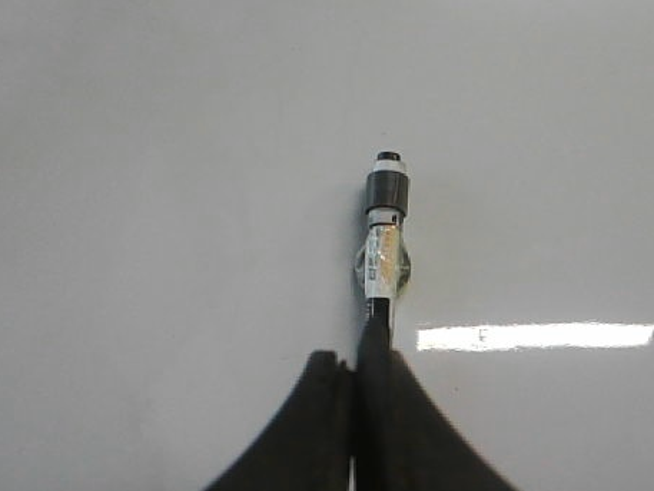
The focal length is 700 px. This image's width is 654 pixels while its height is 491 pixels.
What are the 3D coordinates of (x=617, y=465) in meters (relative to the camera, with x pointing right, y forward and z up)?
(0.147, 0.352, -0.111)

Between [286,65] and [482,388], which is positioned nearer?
[482,388]

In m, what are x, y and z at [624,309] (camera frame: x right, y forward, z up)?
(0.158, 0.369, -0.034)

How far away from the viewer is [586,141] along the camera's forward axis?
1.280 feet

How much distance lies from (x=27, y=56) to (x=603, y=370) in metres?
0.37

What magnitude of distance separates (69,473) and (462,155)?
0.27 m

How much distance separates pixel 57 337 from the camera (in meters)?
0.39

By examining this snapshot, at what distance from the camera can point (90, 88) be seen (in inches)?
16.37

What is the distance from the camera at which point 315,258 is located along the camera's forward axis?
1.262 feet

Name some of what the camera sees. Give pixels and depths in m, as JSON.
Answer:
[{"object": "board", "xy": [115, 215], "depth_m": 0.398}, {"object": "black marker", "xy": [384, 235], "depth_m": 0.363}]

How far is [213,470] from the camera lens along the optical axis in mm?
364

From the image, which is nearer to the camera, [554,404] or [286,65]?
[554,404]

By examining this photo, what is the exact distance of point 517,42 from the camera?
406mm

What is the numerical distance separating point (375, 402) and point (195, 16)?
36.6 cm

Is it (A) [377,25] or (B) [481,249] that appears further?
(A) [377,25]

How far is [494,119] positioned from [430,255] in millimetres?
88

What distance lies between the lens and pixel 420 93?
15.85 inches

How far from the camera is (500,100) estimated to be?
0.40m
